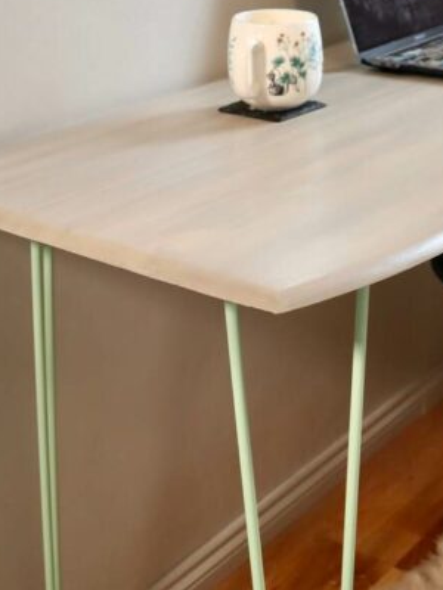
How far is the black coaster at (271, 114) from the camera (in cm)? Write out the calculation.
Opposite edges: (218, 110), (323, 108)
Physical size: about 12.6 cm
Size in the image = sqrt((323 - 218)^2 + (110 - 108)^2) = 105 px
Focal length: about 1050 px
Distance = focal length * physical size / size in the image = 1050 * 12.6 / 105 = 126.0 cm
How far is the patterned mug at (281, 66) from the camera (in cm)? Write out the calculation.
Opposite edges: (274, 8), (274, 112)
Physical size: about 11.9 cm
Size in the image = 112 - 8 = 104 px
Distance = focal length * physical size / size in the image = 1050 * 11.9 / 104 = 120.1 cm
